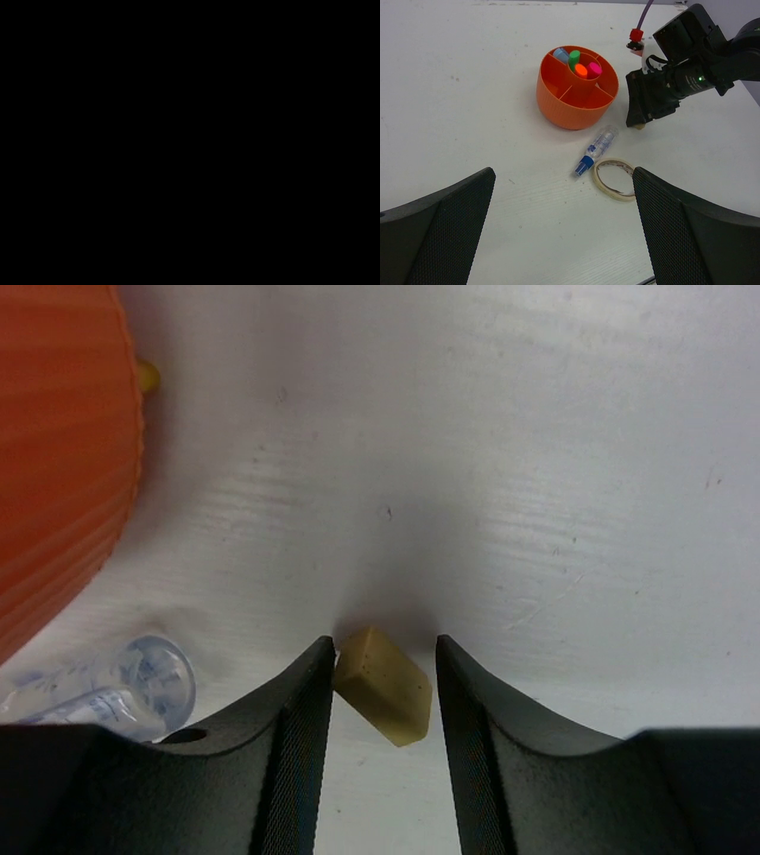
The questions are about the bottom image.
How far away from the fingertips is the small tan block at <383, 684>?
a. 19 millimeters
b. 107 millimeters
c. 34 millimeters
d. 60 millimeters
a. 19 millimeters
